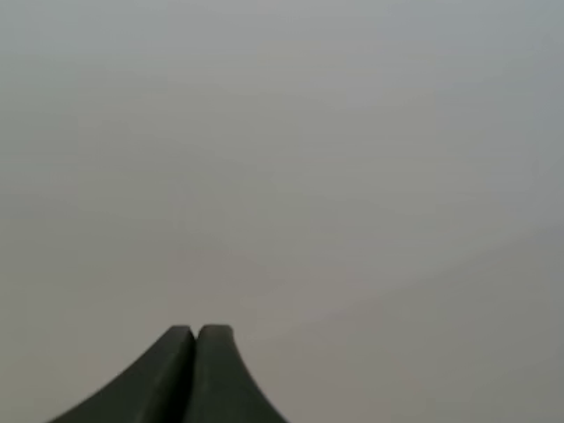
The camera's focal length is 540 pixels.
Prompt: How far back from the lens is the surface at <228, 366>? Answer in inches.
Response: 3.7

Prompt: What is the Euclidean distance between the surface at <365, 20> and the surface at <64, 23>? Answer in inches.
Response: 7.0

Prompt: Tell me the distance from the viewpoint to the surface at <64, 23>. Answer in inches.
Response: 12.5

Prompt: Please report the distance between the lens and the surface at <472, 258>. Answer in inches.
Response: 13.6

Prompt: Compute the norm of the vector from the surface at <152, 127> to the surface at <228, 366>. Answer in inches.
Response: 10.4

